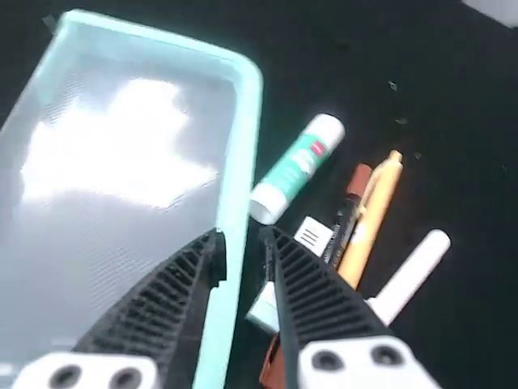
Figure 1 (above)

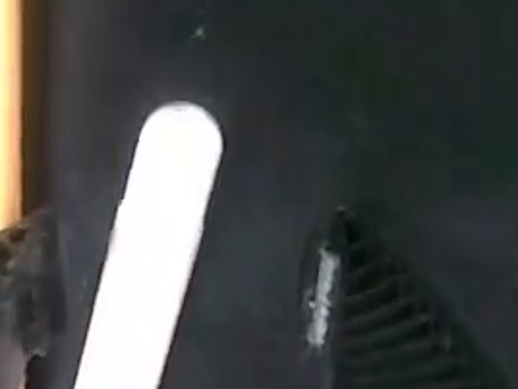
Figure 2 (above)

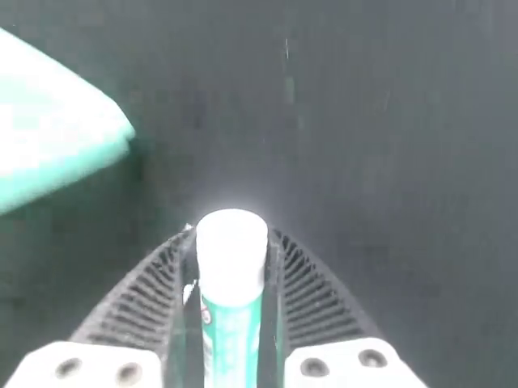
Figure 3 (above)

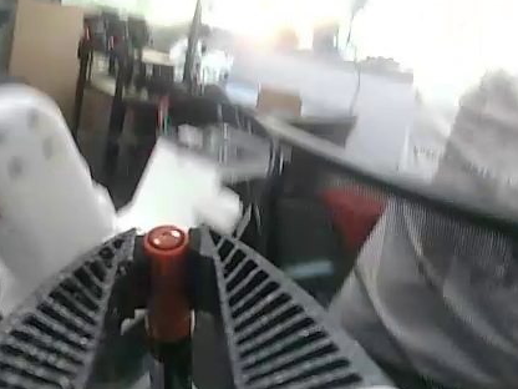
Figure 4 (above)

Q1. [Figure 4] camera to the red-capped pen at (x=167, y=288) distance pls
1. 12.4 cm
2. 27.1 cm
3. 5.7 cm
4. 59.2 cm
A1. 1

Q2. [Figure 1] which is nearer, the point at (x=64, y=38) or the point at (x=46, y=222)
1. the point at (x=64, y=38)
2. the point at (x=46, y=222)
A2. 2

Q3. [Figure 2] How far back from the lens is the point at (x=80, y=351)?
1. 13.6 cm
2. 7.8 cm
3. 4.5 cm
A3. 1

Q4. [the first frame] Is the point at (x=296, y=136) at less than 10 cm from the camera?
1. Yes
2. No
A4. 2

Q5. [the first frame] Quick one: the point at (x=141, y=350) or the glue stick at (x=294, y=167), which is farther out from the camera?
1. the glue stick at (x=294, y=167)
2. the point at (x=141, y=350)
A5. 1

